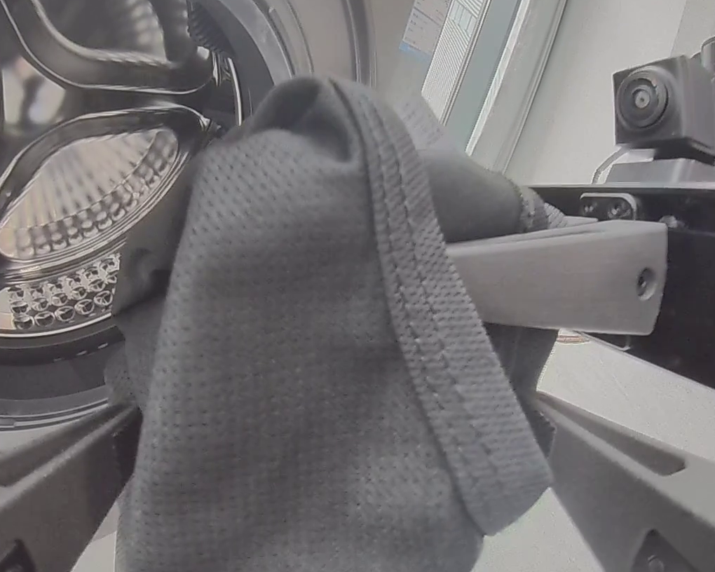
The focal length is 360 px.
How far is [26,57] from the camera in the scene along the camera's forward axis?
0.757 ft

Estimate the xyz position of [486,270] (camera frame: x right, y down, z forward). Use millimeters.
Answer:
(26, -2, 71)

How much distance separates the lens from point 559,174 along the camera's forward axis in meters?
1.967

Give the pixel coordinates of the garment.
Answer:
(312, 406)

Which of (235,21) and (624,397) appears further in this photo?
(624,397)

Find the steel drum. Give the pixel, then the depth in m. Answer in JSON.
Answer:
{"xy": [17, 137], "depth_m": 0.275}

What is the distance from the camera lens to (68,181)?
0.369m

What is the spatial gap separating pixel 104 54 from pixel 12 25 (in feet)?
0.364

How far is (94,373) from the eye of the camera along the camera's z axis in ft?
0.831

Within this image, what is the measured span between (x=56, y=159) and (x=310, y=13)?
371mm

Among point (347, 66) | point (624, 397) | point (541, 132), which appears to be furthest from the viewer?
point (541, 132)

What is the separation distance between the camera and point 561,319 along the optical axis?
0.077 metres

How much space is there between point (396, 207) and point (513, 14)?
2.054 metres

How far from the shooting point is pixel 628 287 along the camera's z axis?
0.251 ft

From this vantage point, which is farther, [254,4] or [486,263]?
[254,4]

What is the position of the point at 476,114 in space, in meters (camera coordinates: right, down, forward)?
(0.650, -0.886, 1.749)

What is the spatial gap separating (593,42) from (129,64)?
2.275 metres

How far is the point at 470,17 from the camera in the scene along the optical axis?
137.9cm

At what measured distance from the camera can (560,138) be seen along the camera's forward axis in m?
1.876
